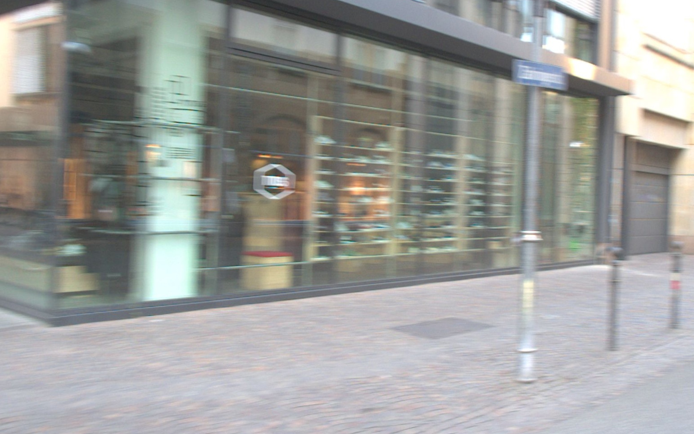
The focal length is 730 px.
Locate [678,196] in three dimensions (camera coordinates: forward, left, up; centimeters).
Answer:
(2227, -1033, 60)

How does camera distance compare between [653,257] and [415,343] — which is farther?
[653,257]

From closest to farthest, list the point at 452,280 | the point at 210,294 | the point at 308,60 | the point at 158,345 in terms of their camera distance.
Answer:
the point at 158,345
the point at 210,294
the point at 308,60
the point at 452,280

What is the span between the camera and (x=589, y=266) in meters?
14.7

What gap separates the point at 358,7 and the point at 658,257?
12.5 metres

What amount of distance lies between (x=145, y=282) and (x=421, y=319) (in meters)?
3.44

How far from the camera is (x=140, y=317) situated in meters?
8.14

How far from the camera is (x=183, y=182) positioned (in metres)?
9.13

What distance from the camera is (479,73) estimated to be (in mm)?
13674

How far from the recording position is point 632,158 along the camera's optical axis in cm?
1869

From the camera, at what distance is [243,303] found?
30.1ft

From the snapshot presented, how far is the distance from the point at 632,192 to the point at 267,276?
482 inches

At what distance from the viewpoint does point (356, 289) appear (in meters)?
10.8

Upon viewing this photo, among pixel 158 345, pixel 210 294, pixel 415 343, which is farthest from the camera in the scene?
pixel 210 294

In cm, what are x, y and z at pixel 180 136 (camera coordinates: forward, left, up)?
(907, 206, 95)

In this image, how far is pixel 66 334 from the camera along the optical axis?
7231mm

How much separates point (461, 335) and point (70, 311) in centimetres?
409

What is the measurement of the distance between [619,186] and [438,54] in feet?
23.5

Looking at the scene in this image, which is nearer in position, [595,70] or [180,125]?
[180,125]

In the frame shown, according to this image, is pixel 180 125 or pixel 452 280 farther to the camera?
pixel 452 280

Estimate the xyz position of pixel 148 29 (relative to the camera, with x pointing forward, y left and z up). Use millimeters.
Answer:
(8949, 2427, 2188)

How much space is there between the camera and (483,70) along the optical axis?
1377 centimetres

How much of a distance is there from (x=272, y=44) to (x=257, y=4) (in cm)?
94
